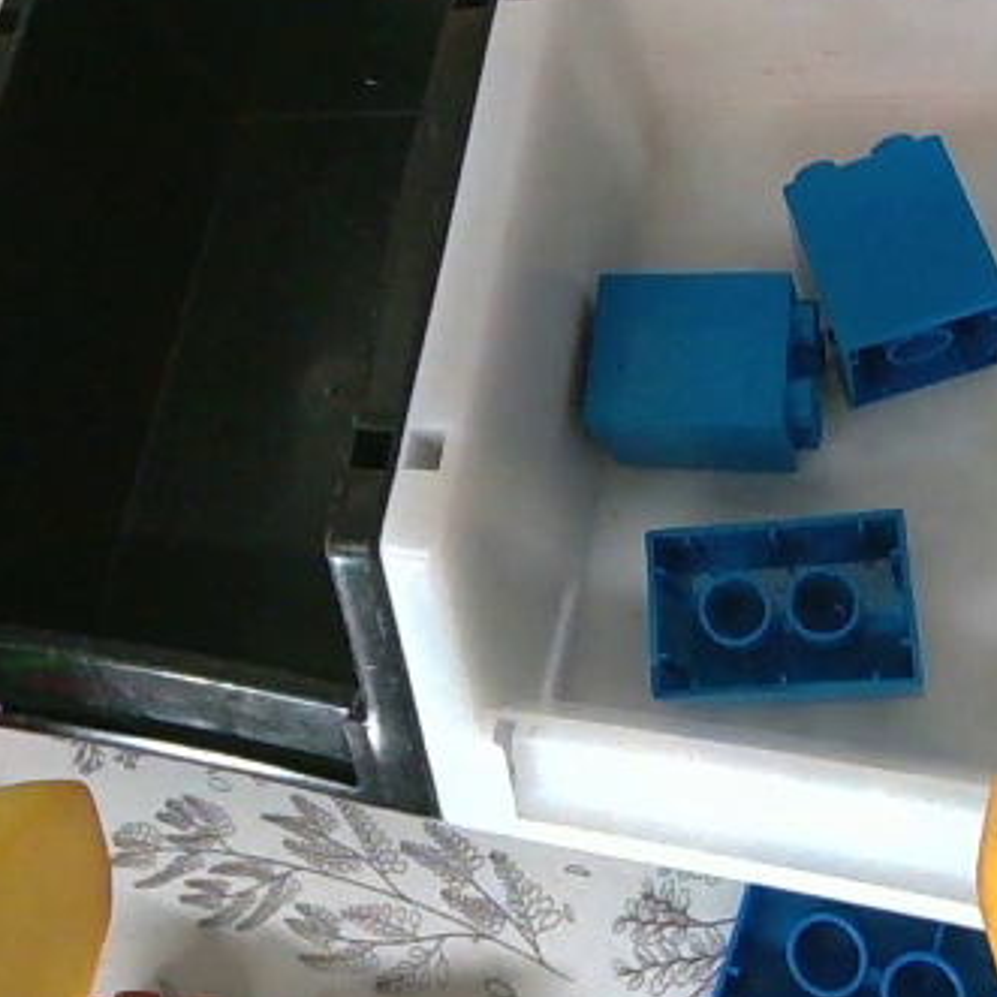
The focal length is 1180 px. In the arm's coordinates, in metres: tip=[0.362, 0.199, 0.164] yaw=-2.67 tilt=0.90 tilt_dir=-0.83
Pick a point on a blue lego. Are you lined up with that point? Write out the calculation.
Blue lego: at (856, 992)
Spot straight below the gripper: (764, 871)
Gap right in the picture ≈ 0.011 m
Gap up in the picture ≈ -0.019 m
Picture right, in the arm's axes = (cos(yaw), sin(yaw)) = (cos(-2.67), sin(-2.67)) = (-0.891, -0.454)
Picture up, in the arm's axes = (-sin(yaw), cos(yaw)) = (0.454, -0.891)
Move = gap right × picture right + gap up × picture up = 0.011 × (-0.891, -0.454) + (-0.019) × (0.454, -0.891) = (-0.018, 0.012) m
Target = tip + move = (0.362, 0.199) + (-0.018, 0.012) = (0.344, 0.211) m
Distance to move = √((-0.018)² + 0.012²) = 0.022 m
Lined up (within 0.02 m)? 0.022 ≥ 0.02, so no
